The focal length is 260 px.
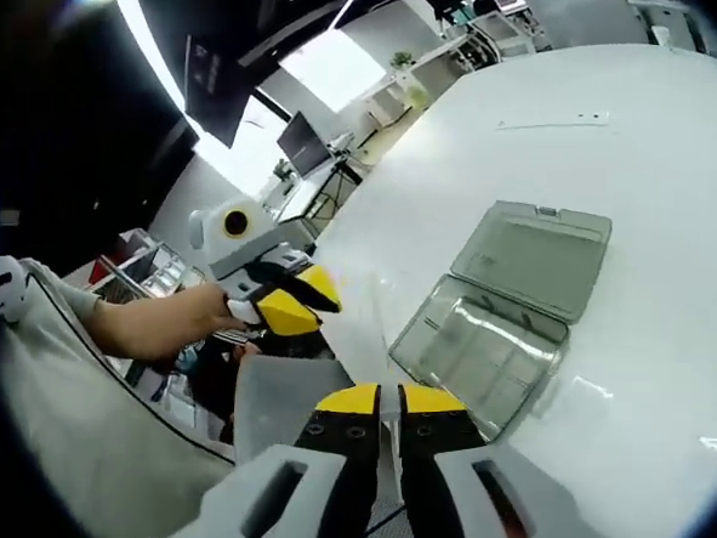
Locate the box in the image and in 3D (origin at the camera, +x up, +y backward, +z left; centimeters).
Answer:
(500, 315), at (-5.1, -24.5, -15.4)

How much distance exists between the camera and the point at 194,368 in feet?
2.736

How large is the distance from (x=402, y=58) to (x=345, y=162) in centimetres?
382.6

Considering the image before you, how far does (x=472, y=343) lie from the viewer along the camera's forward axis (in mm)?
257

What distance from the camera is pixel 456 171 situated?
474mm

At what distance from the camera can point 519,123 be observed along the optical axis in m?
0.400

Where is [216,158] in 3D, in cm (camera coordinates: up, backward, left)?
(183.8, -354.2, 242.7)

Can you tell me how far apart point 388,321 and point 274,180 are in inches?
105.07

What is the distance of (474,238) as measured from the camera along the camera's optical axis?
11.41 inches

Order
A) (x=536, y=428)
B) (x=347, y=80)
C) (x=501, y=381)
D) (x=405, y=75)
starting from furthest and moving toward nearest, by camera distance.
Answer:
(x=347, y=80) > (x=405, y=75) > (x=501, y=381) > (x=536, y=428)

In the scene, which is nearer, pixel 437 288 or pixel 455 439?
pixel 455 439

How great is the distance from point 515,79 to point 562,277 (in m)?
0.754

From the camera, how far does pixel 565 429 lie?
0.129 m

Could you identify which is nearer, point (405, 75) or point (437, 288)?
point (437, 288)

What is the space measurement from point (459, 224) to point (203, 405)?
117.6 cm

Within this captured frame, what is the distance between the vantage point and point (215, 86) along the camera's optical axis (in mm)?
631

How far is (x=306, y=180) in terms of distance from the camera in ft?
3.689

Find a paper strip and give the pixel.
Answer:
(555, 123)

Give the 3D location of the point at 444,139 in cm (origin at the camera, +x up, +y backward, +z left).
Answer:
(35.7, -60.7, -22.9)
